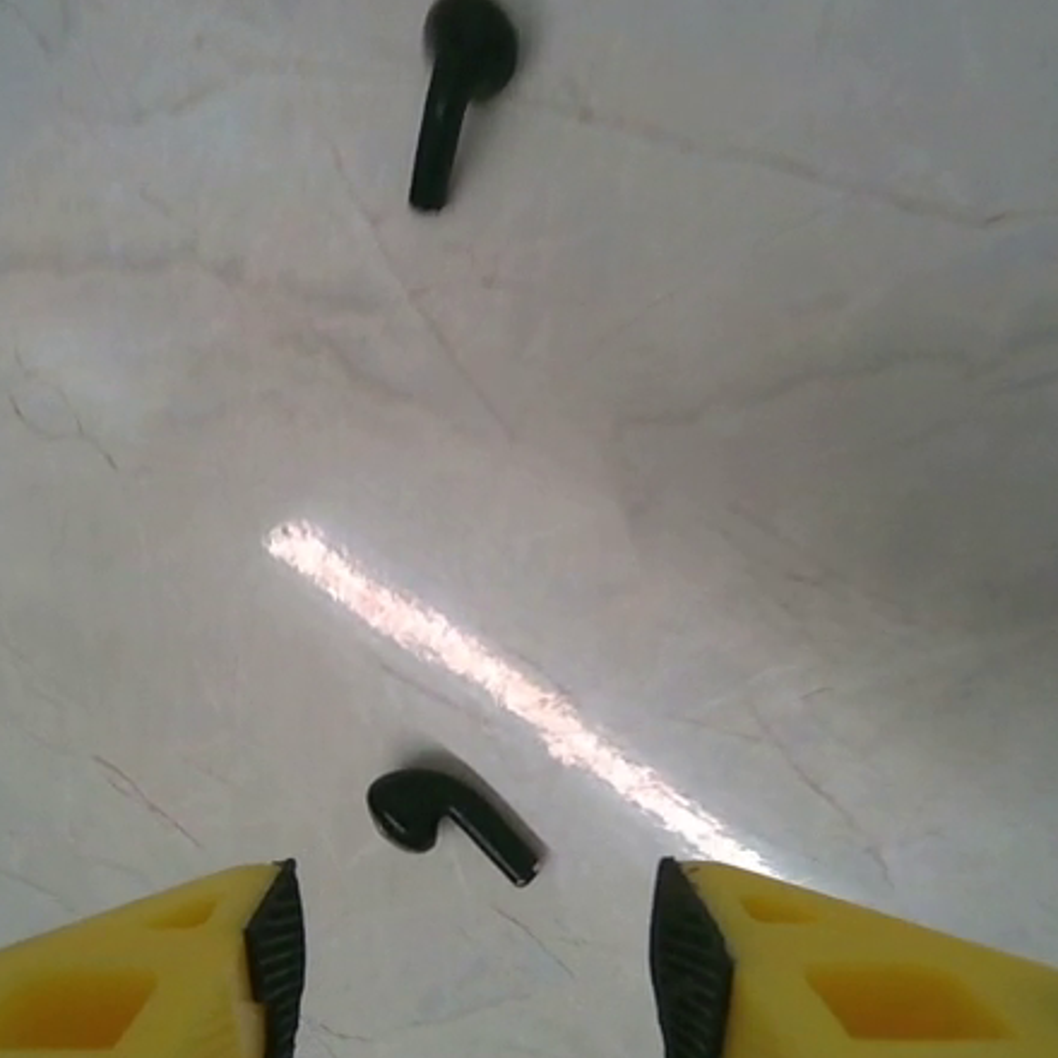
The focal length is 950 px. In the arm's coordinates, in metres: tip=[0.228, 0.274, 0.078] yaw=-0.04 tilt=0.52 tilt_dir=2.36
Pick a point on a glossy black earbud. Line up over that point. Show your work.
Glossy black earbud: pixel (409, 799)
Spot straight below the gripper: (636, 721)
Error right in the picture ~ -0.039 m
Error up in the picture ~ -0.017 m
Picture right, in the arm's axes = (cos(yaw), sin(yaw)) = (cos(-0.04), sin(-0.04)) = (0.999, -0.040)
Picture up, in the arm's axes = (-sin(yaw), cos(yaw)) = (0.040, 0.999)
Move = error right * picture right + error up * picture up = -0.039 * (0.999, -0.040) + (-0.017) * (0.040, 0.999) = (-0.040, -0.015) m
Goal = tip + move = (0.228, 0.274) + (-0.040, -0.015) = (0.188, 0.259) m
Distance to move = sqrt((-0.040)**2 + (-0.015)**2) = 0.043 m
Already lined up (within 0.02 m)? 0.043 >= 0.02, so no
